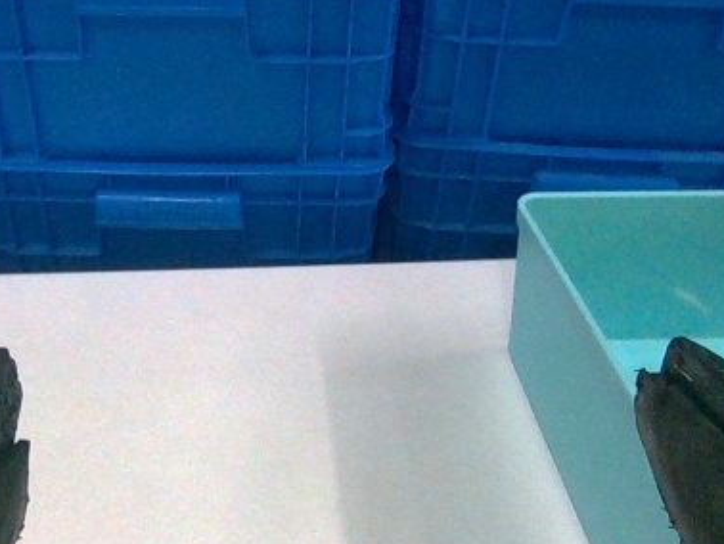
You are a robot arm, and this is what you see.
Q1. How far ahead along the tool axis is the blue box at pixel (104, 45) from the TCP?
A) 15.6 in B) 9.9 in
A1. A

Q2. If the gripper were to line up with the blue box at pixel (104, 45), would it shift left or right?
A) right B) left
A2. B

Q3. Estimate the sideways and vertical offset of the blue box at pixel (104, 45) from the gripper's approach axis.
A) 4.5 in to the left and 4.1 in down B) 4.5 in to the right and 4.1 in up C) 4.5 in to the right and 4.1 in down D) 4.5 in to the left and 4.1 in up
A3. A

